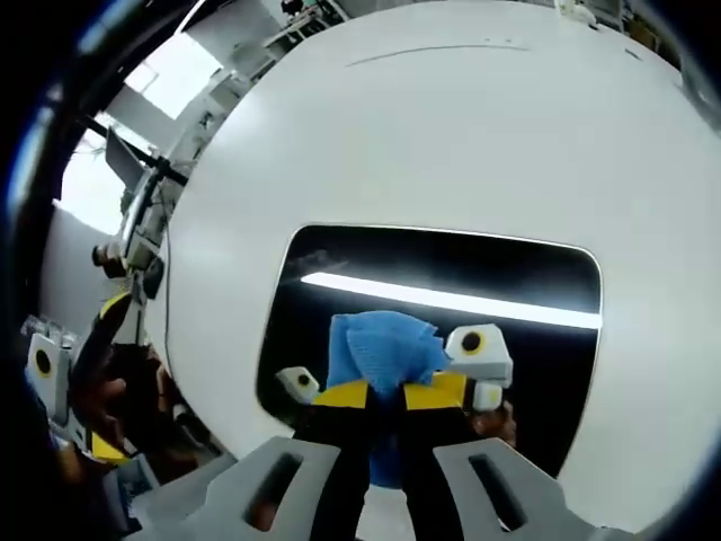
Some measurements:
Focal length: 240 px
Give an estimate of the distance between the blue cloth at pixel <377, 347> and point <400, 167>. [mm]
142
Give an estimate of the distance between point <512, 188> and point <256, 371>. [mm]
244
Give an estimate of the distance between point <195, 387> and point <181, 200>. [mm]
468
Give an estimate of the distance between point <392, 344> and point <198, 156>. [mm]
5289
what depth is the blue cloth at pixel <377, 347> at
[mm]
104
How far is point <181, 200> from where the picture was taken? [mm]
428
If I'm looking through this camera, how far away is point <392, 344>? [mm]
104
